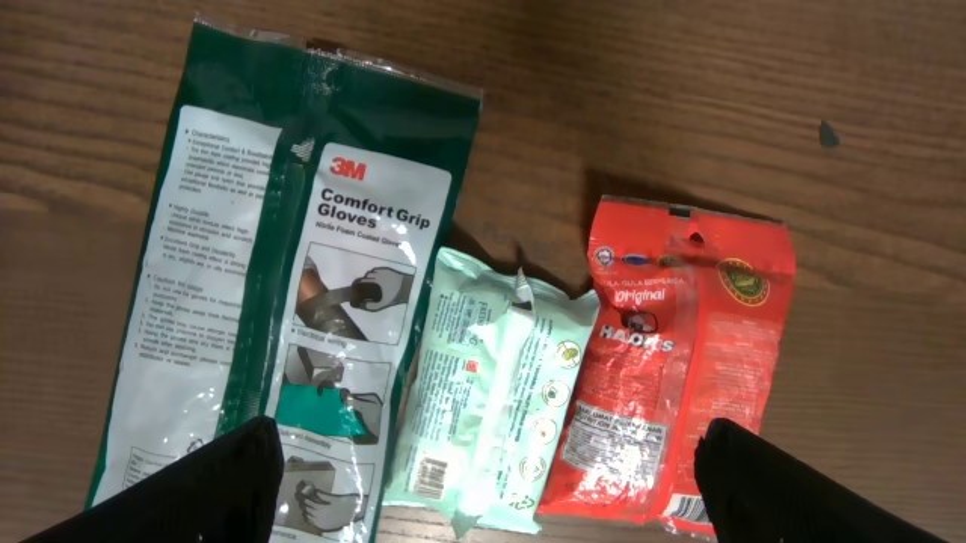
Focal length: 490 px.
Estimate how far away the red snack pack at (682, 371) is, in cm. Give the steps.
True size ≈ 8.9 cm
Edges: (586, 354), (770, 388)
Apparent size = √((770 - 586)² + (388 - 354)²) = 187 px
Distance from the camera = focal length · true size / apparent size = 490 · 8.9 / 187 = 23.3 cm
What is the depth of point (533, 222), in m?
0.250
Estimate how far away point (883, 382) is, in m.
0.274
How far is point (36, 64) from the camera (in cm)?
22.5
